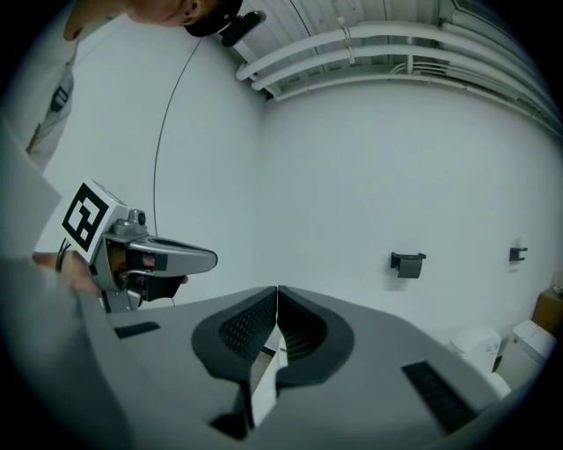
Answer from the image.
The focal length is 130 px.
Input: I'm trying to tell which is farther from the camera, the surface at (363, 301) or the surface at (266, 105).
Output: surface at (266, 105)
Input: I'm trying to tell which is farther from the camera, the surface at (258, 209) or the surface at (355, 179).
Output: surface at (258, 209)
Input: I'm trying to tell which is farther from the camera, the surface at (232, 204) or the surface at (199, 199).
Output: surface at (232, 204)
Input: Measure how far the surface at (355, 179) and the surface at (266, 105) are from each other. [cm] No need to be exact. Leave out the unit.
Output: 131
